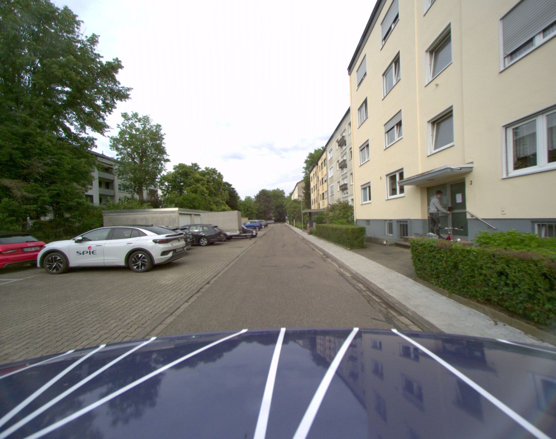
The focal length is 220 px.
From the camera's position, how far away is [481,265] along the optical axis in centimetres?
297

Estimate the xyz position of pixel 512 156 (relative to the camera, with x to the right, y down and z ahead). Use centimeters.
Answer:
(593, -160, 528)

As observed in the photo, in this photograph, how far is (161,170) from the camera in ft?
116

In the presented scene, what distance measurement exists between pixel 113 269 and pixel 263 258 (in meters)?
5.26

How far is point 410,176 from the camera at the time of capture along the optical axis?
30.8ft

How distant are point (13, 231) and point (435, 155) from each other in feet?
61.9

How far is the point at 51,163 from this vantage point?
12631 mm

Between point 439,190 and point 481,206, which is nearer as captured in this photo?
point 481,206

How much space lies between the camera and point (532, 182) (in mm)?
4796

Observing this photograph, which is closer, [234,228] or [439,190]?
[439,190]

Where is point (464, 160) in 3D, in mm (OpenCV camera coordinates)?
(5902, -1866, 6641)

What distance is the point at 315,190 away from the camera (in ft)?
153

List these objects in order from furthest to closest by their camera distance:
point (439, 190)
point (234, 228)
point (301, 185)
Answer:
point (301, 185)
point (234, 228)
point (439, 190)

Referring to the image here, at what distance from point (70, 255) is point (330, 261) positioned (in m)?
8.88

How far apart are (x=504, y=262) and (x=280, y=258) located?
6857 millimetres

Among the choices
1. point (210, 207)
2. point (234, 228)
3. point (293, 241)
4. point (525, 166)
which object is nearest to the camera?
point (525, 166)

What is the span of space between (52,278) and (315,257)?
9211 mm

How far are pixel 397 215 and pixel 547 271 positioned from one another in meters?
8.67

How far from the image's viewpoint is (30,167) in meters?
12.0

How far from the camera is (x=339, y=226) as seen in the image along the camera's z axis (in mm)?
12754

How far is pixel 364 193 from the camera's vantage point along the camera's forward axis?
15.4 meters

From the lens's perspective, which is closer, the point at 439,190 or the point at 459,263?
the point at 459,263

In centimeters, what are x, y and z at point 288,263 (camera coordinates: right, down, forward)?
(41, 166, 812)
